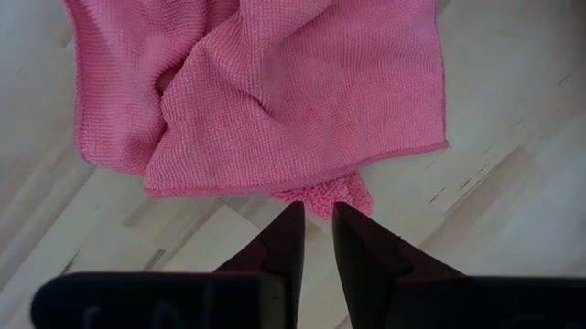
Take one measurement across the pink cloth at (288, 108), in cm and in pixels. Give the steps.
Real span ≈ 20.9 cm
Edge pixels: (76, 108), (443, 108)
Span in the image = 443 − 76 = 367 px
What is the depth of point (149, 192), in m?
0.157
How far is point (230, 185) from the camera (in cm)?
15.8
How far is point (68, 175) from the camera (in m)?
0.175
